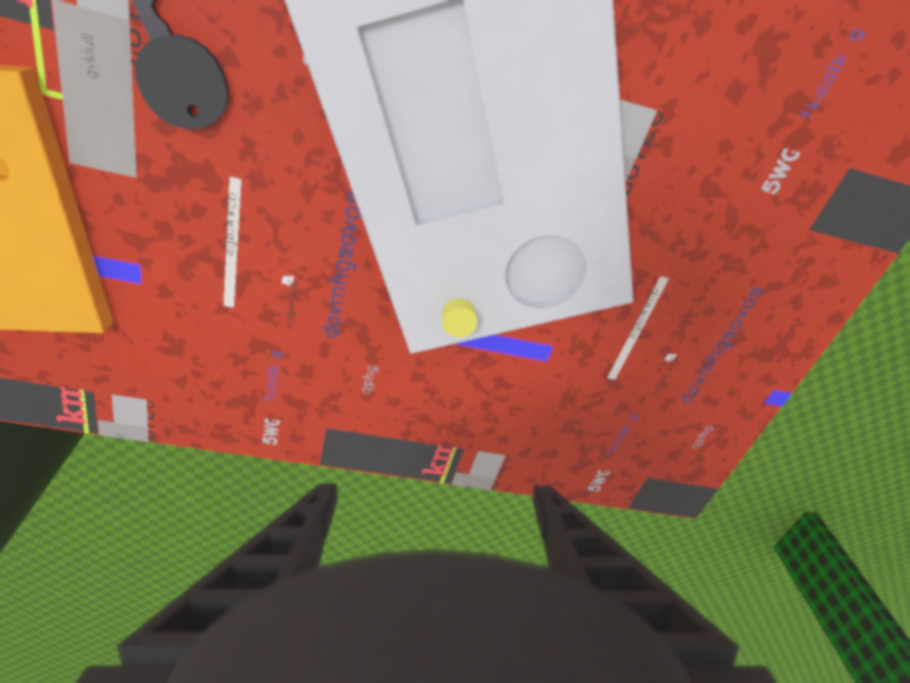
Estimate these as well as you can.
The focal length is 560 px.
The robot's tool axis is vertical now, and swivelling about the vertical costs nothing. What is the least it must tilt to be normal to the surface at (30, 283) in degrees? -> 0
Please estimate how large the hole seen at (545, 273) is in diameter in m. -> 0.03
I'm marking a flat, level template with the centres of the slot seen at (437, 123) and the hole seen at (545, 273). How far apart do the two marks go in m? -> 0.07
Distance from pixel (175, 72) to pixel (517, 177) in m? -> 0.11
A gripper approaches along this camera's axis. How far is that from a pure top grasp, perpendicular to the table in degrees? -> 34
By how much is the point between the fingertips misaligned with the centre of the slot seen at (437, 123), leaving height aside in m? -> 0.08
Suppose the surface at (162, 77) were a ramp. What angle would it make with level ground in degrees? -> 0
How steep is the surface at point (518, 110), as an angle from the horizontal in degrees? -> 0
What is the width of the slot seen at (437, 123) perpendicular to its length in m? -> 0.03
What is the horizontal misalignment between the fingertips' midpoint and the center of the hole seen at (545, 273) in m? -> 0.05
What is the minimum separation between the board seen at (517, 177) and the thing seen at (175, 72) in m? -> 0.03
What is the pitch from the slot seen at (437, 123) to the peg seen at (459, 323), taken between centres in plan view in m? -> 0.07
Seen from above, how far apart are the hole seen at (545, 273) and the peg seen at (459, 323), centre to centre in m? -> 0.04
